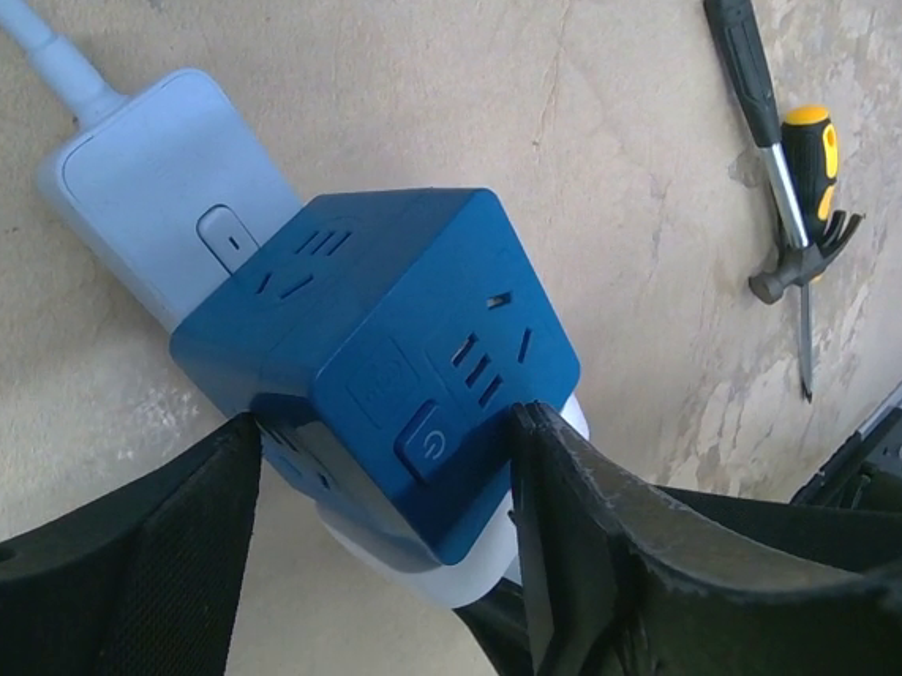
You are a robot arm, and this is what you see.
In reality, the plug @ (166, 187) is 44 millimetres wide.
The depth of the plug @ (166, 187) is 150 millimetres.
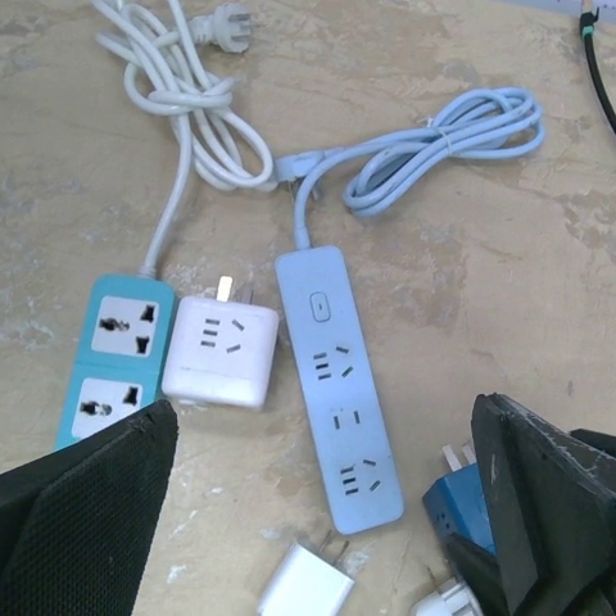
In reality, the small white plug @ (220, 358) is 56 millimetres wide.
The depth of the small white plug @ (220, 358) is 304 millimetres.
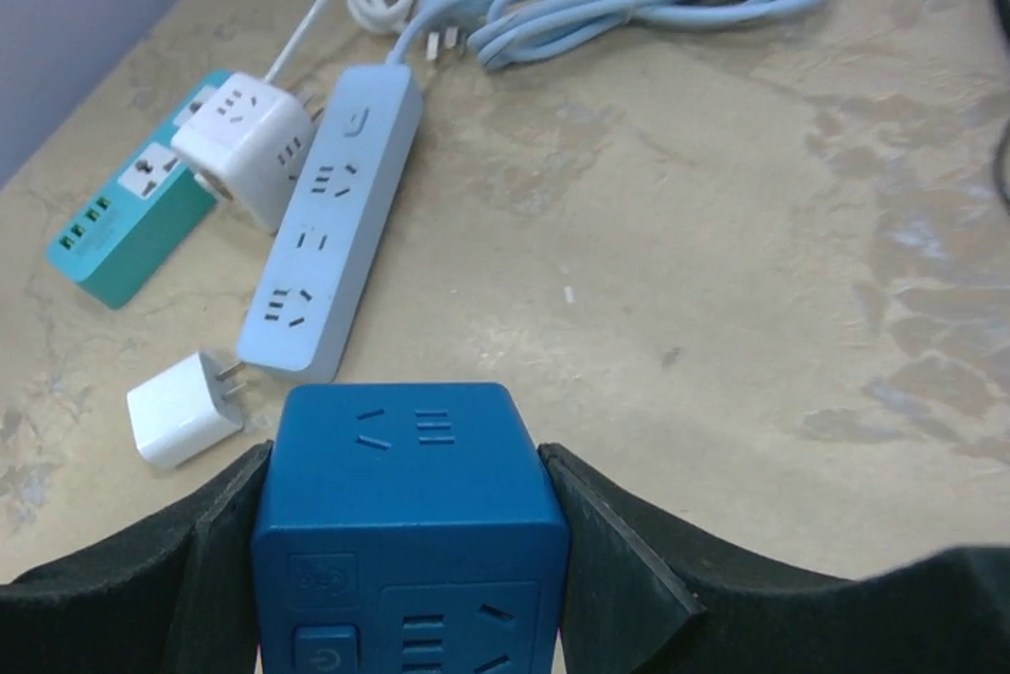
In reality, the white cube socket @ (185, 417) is 48 millimetres wide.
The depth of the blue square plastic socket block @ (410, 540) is 111 millimetres.
